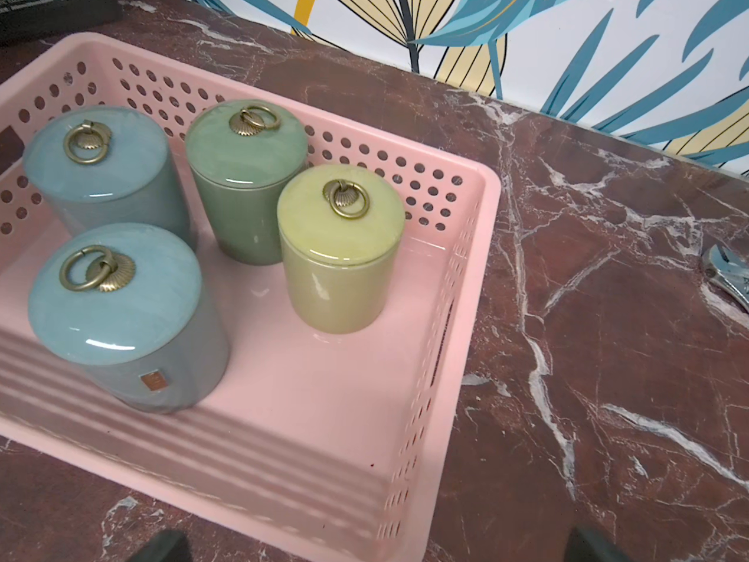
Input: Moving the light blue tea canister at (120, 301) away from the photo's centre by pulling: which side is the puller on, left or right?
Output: Left
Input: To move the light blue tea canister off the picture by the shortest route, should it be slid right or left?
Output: Left
